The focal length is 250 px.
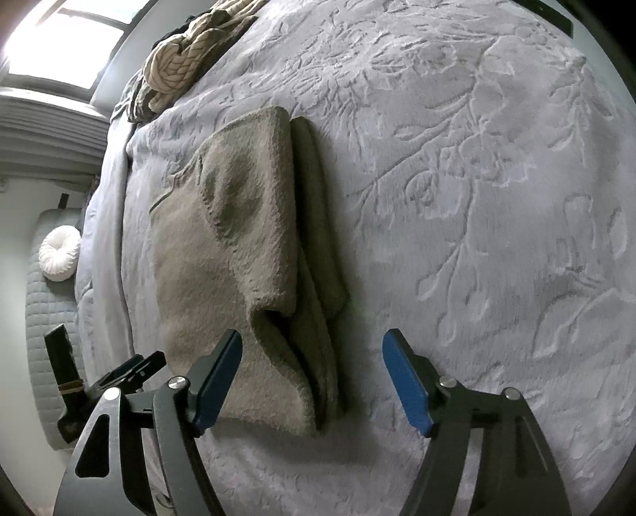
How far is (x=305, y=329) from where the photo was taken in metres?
0.142

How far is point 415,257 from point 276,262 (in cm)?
7.8

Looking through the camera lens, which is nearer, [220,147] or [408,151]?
[408,151]

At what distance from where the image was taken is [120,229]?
49.5 centimetres

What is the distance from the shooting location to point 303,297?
0.477 ft

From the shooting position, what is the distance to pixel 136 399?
64 millimetres

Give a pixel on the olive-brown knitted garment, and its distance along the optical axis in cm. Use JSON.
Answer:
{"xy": [239, 254], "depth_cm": 16.8}

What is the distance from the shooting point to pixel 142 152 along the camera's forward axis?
0.436 metres

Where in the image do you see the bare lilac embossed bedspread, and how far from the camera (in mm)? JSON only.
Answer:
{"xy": [497, 199], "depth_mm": 93}

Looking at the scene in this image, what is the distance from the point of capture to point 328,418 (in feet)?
0.428

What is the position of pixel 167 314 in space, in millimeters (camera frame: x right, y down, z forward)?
(-155, 48, 222)

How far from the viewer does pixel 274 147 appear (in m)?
0.159

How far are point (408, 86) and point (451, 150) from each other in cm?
5.8

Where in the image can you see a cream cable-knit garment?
[187, 64]

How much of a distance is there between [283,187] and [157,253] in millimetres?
191

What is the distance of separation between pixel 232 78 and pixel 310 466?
445 mm

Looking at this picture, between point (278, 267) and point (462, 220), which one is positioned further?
point (278, 267)

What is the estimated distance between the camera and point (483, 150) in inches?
3.76

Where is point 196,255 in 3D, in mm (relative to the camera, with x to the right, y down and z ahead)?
(-105, -12, 203)

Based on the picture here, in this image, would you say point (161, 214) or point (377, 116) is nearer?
point (377, 116)
